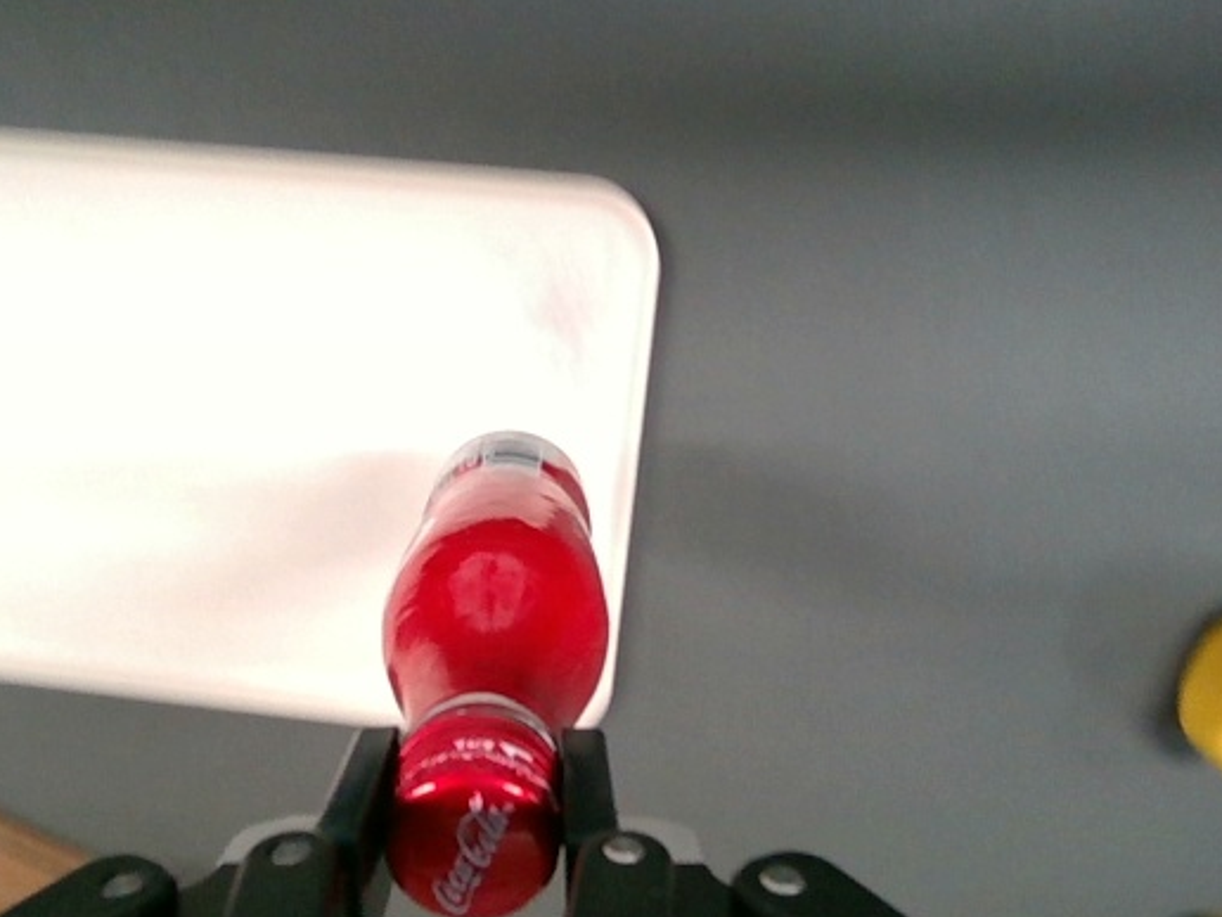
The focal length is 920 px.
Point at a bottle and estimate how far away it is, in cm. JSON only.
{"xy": [496, 621], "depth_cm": 17.7}
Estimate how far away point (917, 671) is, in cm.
44.6
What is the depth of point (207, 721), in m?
0.473
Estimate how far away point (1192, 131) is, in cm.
38.8
